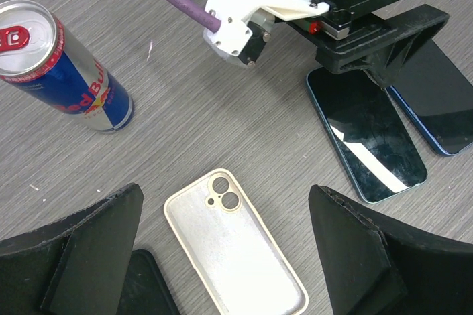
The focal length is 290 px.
Work out how far left or right the Red Bull can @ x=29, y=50 is from the claw. -> Left: 0.123 metres
Work out how far left or right the cream phone case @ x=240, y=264 is from the claw. -> Right: 0.008 metres
Given the gripper's current pointing direction, how far ahead of the fingertips is the cream phone case? -> 0.014 metres
Looking down the gripper's axis, how far ahead of the tips is the Red Bull can? -> 0.080 metres
